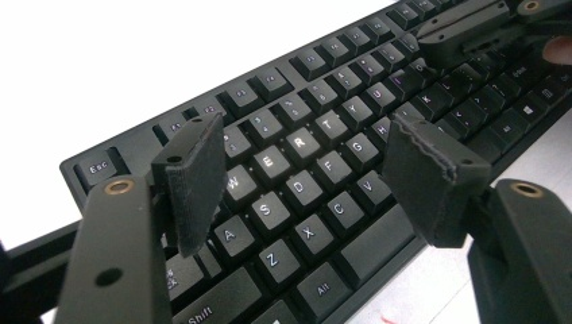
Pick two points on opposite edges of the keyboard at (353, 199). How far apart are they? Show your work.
True size ≈ 13.0 cm
Opposite edges: (284, 55), (391, 277)
Size in the image = √((391 − 284)² + (277 − 55)²) = 246 px
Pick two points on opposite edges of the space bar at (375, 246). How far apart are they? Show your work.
True size ≈ 1.5 cm
Opposite edges: (363, 232), (387, 259)
Size in the image = √((387 − 363)² + (259 − 232)²) = 36 px
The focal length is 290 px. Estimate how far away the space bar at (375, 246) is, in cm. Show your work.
Depth = focal length × true size / size in the image = 290 × 1.5 / 36 = 12.1 cm
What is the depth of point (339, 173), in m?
0.14
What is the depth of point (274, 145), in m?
0.15
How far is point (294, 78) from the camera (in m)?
0.17
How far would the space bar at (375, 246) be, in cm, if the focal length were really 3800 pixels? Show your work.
Depth = focal length × true size / size in the image = 3800 × 1.5 / 36 = 158.3 cm
